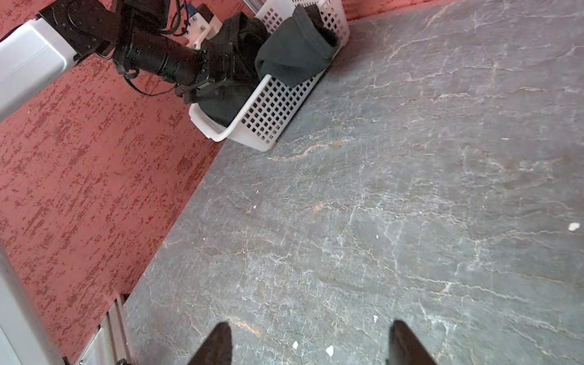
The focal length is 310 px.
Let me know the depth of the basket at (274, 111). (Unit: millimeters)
551 mm
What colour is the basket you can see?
White
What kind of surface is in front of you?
A grey, marble-patterned surface with pale veins
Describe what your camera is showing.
A robot arm reaches over a white perforated basket holding dark cloth, on a grey veined surface beside a mottled red one.
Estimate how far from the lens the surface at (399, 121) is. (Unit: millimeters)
410 mm
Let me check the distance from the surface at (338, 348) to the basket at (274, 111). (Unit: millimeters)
365 mm
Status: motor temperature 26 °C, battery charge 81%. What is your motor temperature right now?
26 °C
